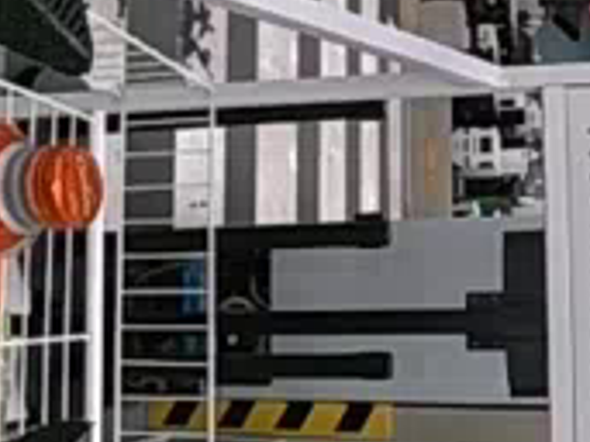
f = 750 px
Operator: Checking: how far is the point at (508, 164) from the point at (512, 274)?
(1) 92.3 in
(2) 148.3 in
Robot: (2)
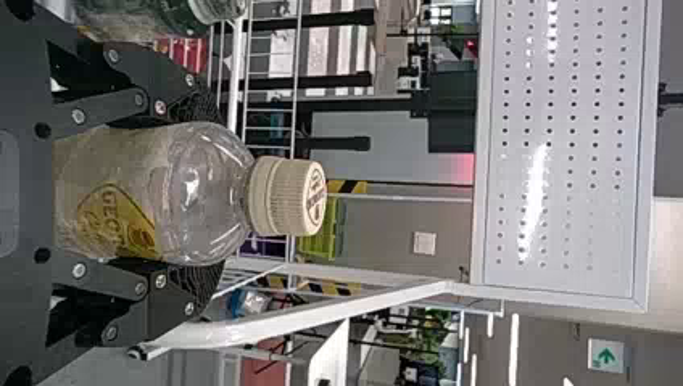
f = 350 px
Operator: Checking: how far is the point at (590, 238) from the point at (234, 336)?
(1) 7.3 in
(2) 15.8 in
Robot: (2)
